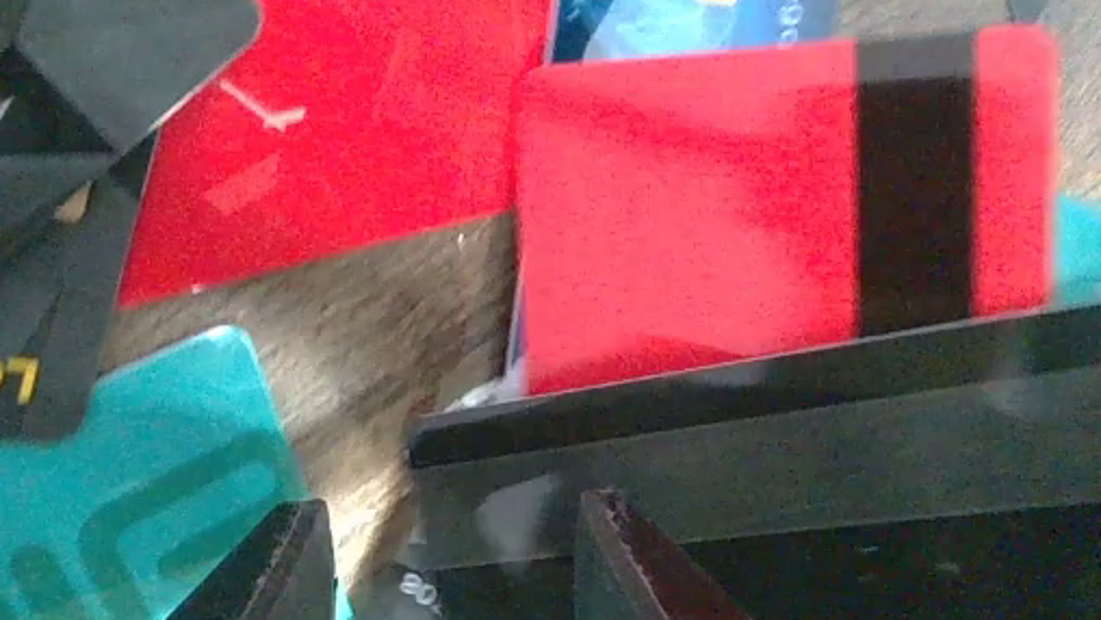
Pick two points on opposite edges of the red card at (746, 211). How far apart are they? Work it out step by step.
Actual size ≈ 5.8 cm
Endpoints: (520, 231), (1053, 184)
Apparent size = √((1053 - 520)² + (231 - 184)²) = 535 px
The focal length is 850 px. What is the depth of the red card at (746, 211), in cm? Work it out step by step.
Distance from the camera = focal length · actual size / apparent size = 850 · 5.8 / 535 = 9.2 cm
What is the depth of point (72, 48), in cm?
7.2
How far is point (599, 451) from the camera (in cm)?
9.9
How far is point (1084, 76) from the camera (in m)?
0.18
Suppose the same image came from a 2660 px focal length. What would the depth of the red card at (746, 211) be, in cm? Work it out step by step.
Distance from the camera = focal length · actual size / apparent size = 2660 · 5.8 / 535 = 28.8 cm
